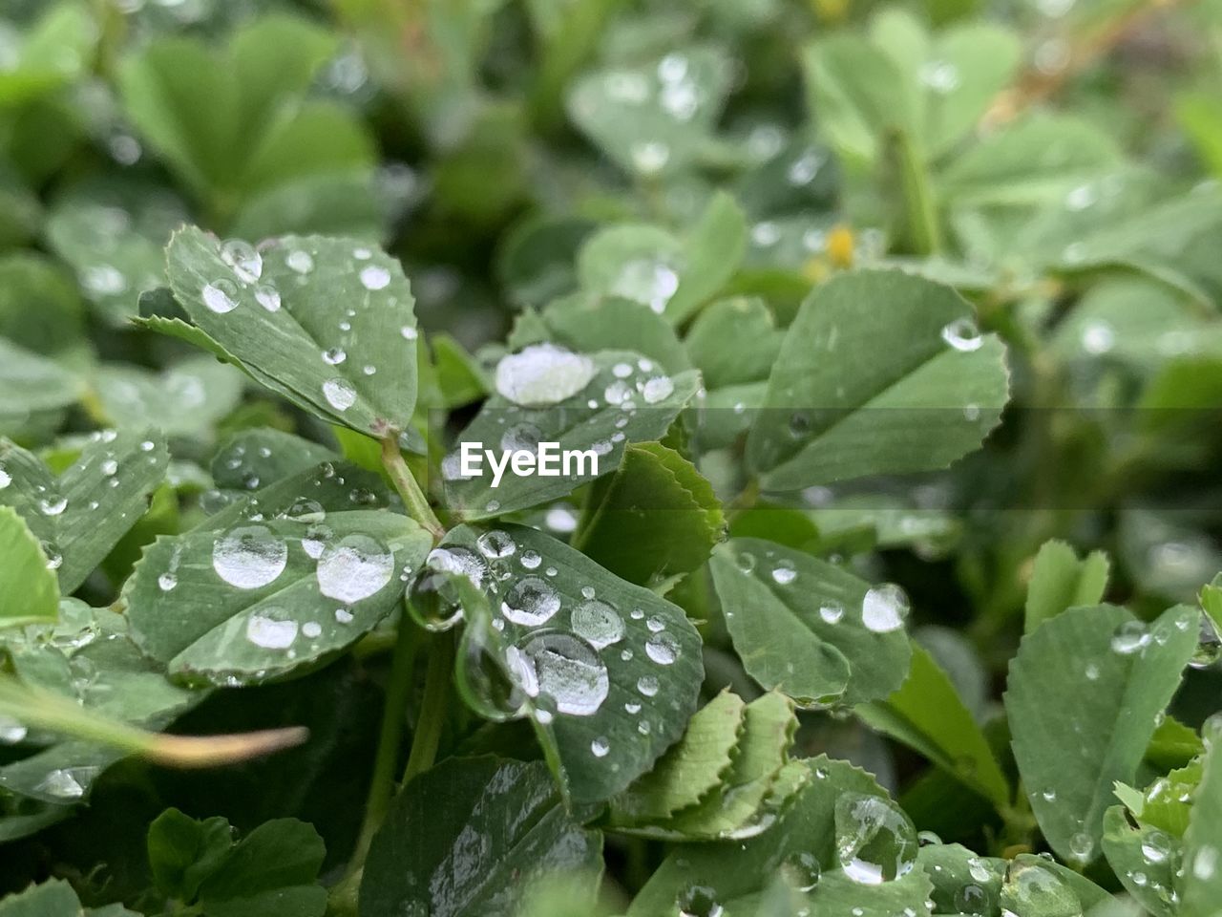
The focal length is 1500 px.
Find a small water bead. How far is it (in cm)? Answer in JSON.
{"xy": [542, 375], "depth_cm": 7.3}
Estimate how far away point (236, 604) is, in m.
0.060
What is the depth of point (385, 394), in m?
0.068
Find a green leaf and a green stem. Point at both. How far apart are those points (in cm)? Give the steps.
Green leaf: pixel (270, 589), depth ≈ 6.1 cm
Green stem: pixel (388, 738), depth ≈ 6.6 cm
Difference in the image plane ≈ 0.8 cm
Depth difference = 6.6 - 6.1 = 0.5 cm
Total distance = sqrt(difference in the image plane^2 + depth difference^2) = sqrt(0.8^2 + 0.5^2) = 0.9 cm
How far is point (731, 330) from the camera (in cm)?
8.0
